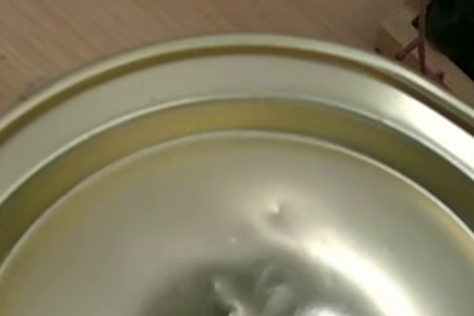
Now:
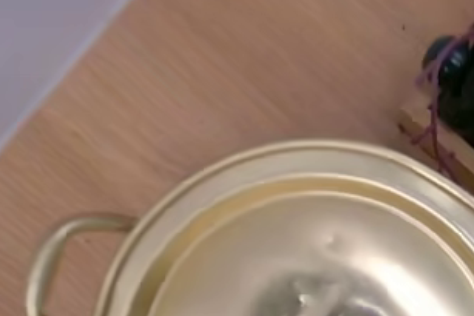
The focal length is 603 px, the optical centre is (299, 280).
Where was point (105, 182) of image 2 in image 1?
hidden
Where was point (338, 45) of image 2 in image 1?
out of view
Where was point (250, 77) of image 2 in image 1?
out of view
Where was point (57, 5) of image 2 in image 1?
out of view
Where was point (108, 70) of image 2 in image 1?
out of view
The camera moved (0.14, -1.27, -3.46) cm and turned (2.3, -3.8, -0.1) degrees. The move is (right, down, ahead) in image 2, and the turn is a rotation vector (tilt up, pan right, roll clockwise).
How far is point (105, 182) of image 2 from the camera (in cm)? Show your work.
Match in image 1: hidden, so can't triangulate
Depth ≈ 30.6 cm
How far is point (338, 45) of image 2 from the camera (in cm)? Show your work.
Match in image 1: out of view, so can't triangulate
Depth ≈ 29.1 cm
